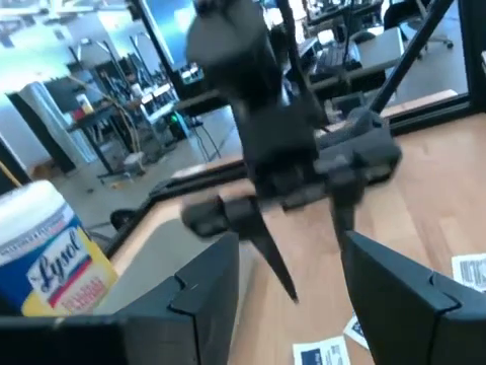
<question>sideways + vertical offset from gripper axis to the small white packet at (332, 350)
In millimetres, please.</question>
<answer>right 58 millimetres, then down 189 millimetres</answer>
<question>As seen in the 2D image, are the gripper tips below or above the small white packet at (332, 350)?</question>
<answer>above</answer>
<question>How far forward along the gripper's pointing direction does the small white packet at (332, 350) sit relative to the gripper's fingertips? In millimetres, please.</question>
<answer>roughly 134 millimetres</answer>
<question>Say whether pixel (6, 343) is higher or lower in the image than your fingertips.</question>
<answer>lower</answer>
